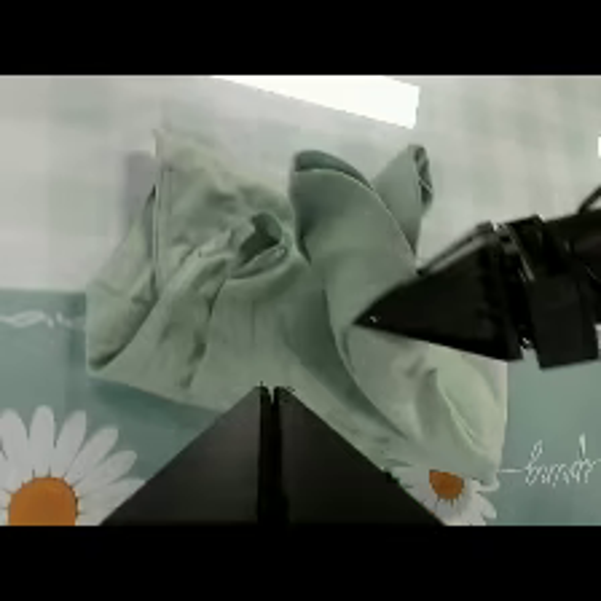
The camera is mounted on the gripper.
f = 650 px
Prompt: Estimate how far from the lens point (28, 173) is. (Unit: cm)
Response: Around 40.2 centimetres.

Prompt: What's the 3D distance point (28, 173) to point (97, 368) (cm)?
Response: It's about 13.0 centimetres.

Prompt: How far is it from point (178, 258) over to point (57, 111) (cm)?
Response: The distance is about 12.4 centimetres.

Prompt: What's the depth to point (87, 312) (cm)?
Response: Approximately 40.0 centimetres.

